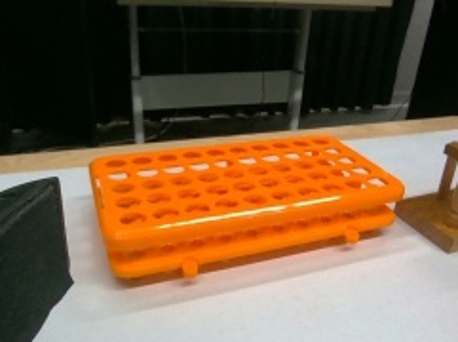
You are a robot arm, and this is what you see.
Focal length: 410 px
* **the orange rack at (202, 204) measured length:** 9 inches
* **front-most of the wooden rack at (436, 211), the orange rack at (202, 204):** the orange rack
